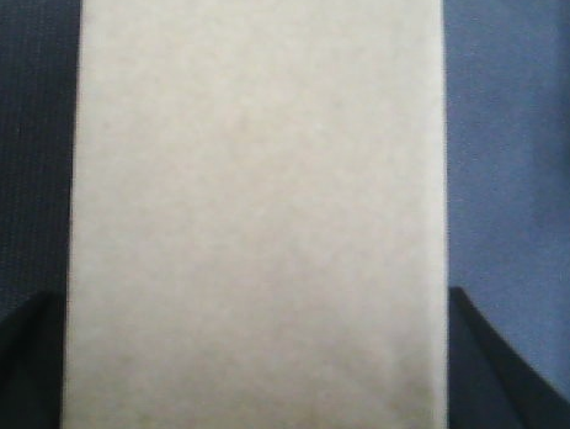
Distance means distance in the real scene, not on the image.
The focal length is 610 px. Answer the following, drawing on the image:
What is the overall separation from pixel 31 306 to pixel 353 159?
0.183ft

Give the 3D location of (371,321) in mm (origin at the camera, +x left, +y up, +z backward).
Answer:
(-10, -13, -75)

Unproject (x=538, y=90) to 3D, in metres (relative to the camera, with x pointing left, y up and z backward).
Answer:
(-0.158, 0.078, -0.388)

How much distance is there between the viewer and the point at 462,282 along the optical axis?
35.5 cm

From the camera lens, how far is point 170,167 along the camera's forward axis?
76mm

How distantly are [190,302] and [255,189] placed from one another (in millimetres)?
16

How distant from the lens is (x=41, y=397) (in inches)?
3.19

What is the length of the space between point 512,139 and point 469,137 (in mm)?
37

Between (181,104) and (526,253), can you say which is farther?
(526,253)

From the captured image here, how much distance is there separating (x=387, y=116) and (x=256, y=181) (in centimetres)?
1.9

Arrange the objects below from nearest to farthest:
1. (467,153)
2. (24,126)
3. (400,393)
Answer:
(400,393) → (24,126) → (467,153)

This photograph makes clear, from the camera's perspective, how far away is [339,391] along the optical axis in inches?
2.92

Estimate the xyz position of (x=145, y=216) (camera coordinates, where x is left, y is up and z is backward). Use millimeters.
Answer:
(17, 0, -76)

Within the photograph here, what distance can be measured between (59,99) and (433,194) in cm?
19.8

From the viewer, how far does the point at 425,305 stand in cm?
7.7

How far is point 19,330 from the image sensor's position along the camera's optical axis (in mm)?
88

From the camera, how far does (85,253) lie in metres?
0.075

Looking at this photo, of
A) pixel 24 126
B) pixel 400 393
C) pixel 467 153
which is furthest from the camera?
pixel 467 153

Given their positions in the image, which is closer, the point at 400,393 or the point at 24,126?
the point at 400,393

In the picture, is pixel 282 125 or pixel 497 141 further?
pixel 497 141

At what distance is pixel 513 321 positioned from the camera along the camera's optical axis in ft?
1.244

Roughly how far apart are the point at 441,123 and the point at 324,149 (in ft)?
0.051

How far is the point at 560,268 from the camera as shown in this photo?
15.78 inches
